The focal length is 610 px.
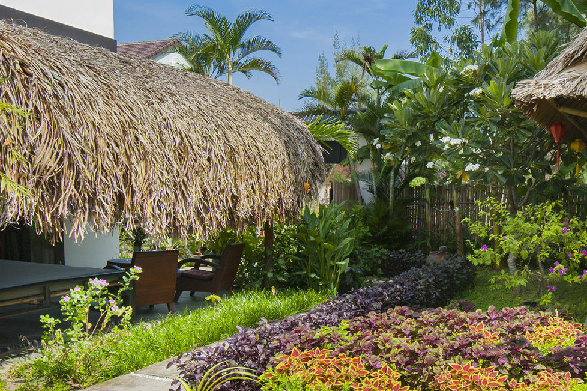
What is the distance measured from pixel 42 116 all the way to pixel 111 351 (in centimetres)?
222

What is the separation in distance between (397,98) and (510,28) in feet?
10.2

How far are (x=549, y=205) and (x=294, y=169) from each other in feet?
13.0

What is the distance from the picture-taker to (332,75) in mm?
27954

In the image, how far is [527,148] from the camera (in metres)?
9.83

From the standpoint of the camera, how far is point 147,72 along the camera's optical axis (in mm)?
8360

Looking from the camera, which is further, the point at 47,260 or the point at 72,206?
the point at 47,260

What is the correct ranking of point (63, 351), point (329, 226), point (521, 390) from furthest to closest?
point (329, 226), point (63, 351), point (521, 390)

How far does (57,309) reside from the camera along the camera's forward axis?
26.8 ft

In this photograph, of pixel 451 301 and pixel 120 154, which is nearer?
pixel 120 154

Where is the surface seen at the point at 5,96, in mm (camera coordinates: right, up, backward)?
(-2380, 866, -5690)

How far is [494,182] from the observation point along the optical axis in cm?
1017

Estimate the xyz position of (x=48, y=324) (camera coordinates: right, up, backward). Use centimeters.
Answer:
(-207, -110, -598)

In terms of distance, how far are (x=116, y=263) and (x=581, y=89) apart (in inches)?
273

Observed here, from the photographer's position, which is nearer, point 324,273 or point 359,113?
point 324,273

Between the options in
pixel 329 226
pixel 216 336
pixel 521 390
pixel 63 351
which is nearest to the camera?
pixel 521 390

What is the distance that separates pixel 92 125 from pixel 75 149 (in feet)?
1.20

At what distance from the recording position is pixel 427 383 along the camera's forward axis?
14.2 ft

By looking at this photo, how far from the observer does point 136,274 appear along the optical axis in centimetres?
703

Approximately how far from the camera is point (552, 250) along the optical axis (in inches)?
316

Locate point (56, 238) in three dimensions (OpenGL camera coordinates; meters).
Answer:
(-2.08, -0.36, -6.10)

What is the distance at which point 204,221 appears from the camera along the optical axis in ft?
26.0

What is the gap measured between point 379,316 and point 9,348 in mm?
4099
